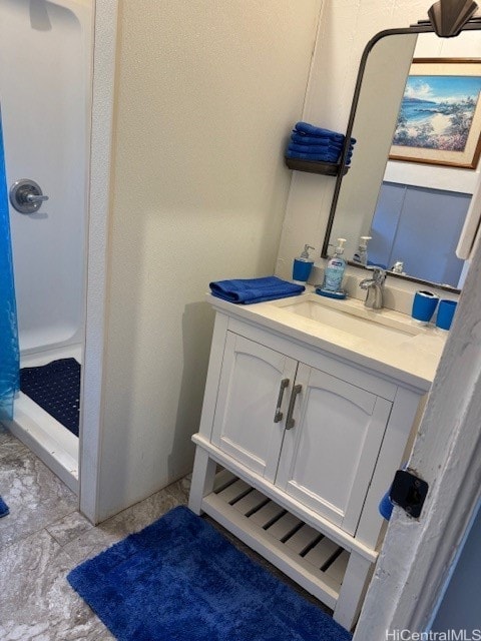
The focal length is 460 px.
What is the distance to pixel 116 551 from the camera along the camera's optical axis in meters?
1.49

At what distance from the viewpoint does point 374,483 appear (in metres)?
1.22

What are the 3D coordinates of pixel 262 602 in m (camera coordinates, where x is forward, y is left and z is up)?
(1.39, -0.07, -0.86)

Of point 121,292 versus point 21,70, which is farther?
point 21,70

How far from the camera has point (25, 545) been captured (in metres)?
1.47

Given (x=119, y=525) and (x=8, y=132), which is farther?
(x=8, y=132)

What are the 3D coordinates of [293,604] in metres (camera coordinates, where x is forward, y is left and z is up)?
(1.40, -0.16, -0.87)

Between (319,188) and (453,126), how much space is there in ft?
1.71

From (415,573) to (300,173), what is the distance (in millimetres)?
1565

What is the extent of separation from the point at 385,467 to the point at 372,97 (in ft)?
4.06

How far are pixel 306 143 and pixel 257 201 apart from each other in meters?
0.28

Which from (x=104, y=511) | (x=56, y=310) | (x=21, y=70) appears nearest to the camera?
(x=104, y=511)

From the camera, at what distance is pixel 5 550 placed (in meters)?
1.45

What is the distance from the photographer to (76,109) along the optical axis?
2.46 metres

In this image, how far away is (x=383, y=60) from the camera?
5.10ft

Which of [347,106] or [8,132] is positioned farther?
[8,132]

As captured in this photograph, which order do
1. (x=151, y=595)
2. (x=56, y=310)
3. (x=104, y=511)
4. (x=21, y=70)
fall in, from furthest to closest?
(x=56, y=310) → (x=21, y=70) → (x=104, y=511) → (x=151, y=595)

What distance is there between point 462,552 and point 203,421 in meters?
1.15

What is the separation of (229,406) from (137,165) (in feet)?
2.68

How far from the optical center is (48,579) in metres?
1.37

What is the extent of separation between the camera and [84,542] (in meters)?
1.52

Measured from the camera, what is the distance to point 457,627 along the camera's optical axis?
57 centimetres

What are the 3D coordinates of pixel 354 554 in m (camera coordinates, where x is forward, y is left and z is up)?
(1.29, -0.32, -0.66)
